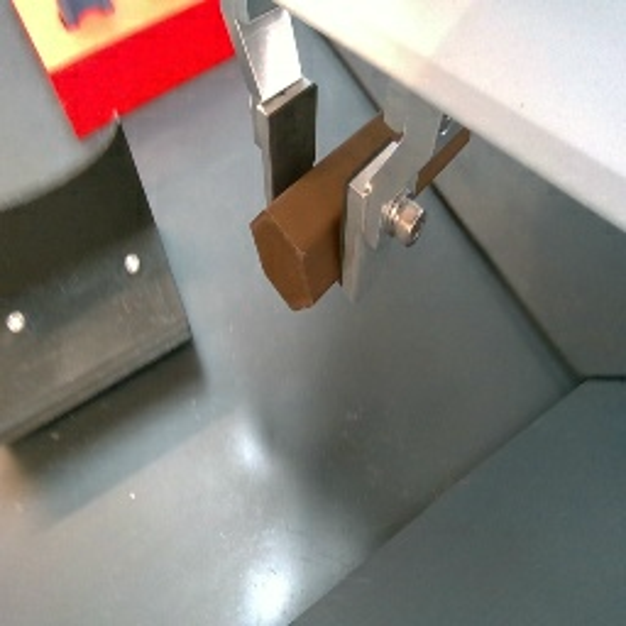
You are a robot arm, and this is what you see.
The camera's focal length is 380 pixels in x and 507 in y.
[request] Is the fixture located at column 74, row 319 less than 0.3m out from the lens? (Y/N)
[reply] Y
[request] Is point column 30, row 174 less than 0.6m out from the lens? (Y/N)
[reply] Y
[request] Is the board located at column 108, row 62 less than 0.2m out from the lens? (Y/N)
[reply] N
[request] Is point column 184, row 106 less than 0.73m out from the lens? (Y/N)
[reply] Y
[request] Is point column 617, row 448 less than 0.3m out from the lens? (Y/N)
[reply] Y
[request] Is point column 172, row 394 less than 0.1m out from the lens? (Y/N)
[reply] N
